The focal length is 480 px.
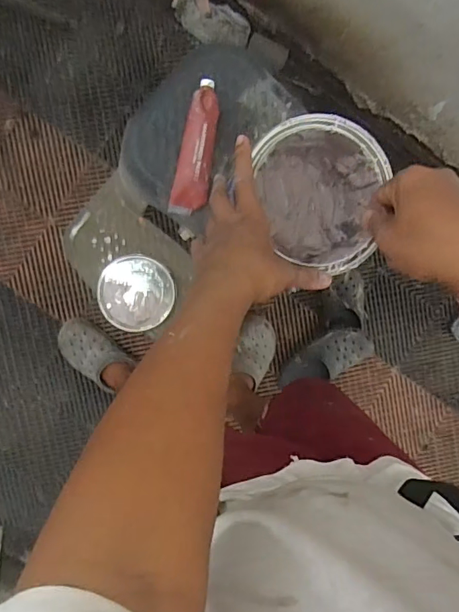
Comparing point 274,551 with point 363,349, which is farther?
point 363,349

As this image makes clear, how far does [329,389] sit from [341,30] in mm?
839

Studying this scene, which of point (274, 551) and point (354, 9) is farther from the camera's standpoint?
point (354, 9)

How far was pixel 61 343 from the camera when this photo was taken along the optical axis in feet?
3.976

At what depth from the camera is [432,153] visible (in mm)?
1349

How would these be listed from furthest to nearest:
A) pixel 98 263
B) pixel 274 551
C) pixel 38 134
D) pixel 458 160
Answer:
pixel 458 160 > pixel 38 134 > pixel 98 263 > pixel 274 551

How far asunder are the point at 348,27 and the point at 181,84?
640 millimetres

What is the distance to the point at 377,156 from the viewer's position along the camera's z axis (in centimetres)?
50.4

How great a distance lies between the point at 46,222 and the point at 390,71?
0.923 meters

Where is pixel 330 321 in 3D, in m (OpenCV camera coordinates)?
(0.263, 0.039, 1.255)

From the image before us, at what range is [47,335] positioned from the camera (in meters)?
1.254

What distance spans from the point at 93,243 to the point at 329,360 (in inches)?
25.68

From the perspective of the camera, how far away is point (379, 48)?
110.0 cm

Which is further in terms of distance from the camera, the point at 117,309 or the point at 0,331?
the point at 0,331

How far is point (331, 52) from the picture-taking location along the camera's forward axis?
1.254 metres

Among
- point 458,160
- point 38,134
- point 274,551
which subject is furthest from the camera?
point 458,160

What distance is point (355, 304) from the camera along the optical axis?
125.5 cm

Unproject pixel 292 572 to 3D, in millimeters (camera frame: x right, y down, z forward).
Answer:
(41, 171, 311)

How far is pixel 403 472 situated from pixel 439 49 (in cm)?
88.0

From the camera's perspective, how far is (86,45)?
3.900 feet

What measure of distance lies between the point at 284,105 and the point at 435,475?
1.164 meters

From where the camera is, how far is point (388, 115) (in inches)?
53.12

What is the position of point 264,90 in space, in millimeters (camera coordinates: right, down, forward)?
(48, -300, 674)
